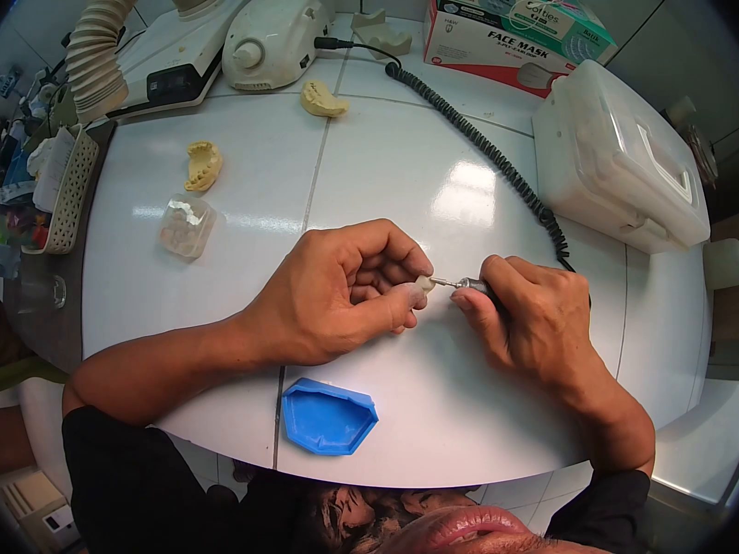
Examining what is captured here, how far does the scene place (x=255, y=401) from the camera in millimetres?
230

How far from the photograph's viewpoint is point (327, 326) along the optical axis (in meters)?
0.169

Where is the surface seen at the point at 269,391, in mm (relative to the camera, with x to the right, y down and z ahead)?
(-90, 104, 232)

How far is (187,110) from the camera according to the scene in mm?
248

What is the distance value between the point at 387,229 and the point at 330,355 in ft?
0.296

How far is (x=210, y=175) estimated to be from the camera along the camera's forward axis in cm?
22.9

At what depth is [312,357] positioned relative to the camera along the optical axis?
17.5cm

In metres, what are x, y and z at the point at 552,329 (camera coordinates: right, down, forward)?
(0.131, 0.038, 0.170)

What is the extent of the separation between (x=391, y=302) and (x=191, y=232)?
0.663 ft

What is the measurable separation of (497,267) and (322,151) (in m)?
0.193

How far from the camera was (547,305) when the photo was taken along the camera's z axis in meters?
0.169

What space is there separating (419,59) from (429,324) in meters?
0.317

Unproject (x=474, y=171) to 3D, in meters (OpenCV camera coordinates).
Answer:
(0.108, -0.107, 0.262)

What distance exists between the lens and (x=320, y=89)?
25.3 cm

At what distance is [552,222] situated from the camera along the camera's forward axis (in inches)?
9.85

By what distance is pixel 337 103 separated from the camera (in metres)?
0.241

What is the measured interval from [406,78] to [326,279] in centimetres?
25.3

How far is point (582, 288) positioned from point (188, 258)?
35.1 cm
